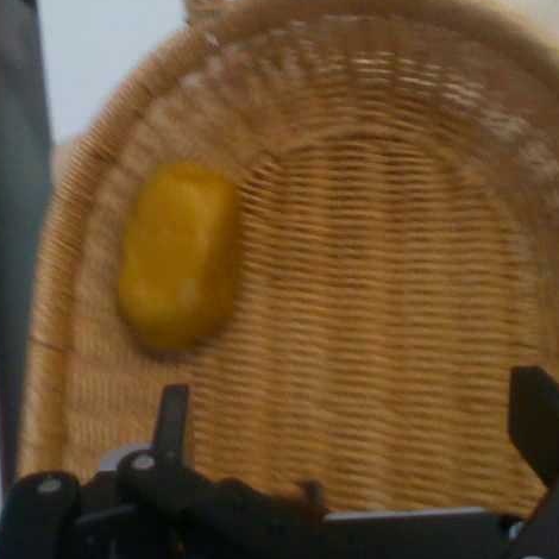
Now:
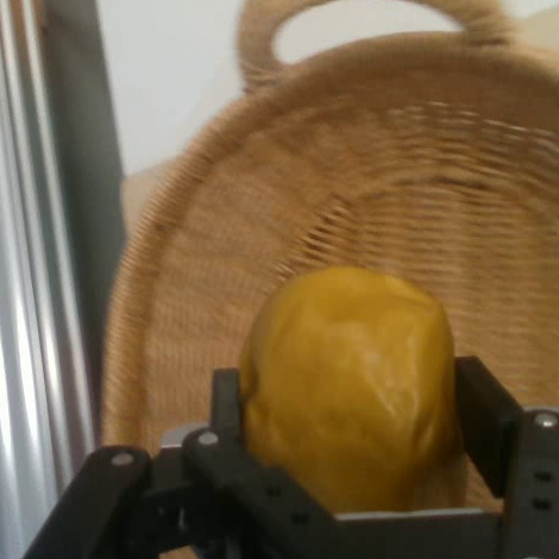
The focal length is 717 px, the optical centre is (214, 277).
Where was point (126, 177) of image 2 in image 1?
[55, 146]
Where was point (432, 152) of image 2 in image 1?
[353, 109]
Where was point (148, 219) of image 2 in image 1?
[87, 145]
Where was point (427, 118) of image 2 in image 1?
[353, 71]
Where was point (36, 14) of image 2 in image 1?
out of view
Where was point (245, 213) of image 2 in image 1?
[178, 161]
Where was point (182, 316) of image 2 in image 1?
[108, 255]
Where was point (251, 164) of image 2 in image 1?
[188, 109]
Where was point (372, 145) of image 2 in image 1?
[301, 100]
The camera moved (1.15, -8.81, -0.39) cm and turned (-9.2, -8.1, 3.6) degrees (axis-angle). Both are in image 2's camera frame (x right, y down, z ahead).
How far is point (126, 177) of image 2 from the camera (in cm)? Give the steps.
Same point in image 1: (55, 146)
Lens distortion: small
Without the rotation = (55, 146) rotated by (9.2, 8.1, -3.6) degrees = (143, 34)
Shift in y = 34 − 177 = -143 px
Pixels from centre = 34 − 277 = -243 px
Depth = (focal length × move down − pixels from centre × move ahead) ÷ shift = (717 × (-8.81) − (-243) × (-0.39)) ÷ (-143) = (-6316.77 − 94.77) ÷ (-143) = -6411.54 ÷ (-143) = 44.8 cm
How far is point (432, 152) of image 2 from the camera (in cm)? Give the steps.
Same point in image 1: (353, 109)
Lens distortion: small
Without the rotation = (353, 109) rotated by (9.2, 8.1, -3.6) degrees = (457, -41)
Shift in y = -41 − 152 = -193 px
Pixels from centre = -41 − 277 = -318 px
Depth = (focal length × move down − pixels from centre × move ahead) ÷ shift = (717 × (-8.81) − (-318) × (-0.39)) ÷ (-193) = (-6316.77 − 124.02) ÷ (-193) = -6440.79 ÷ (-193) = 33.4 cm
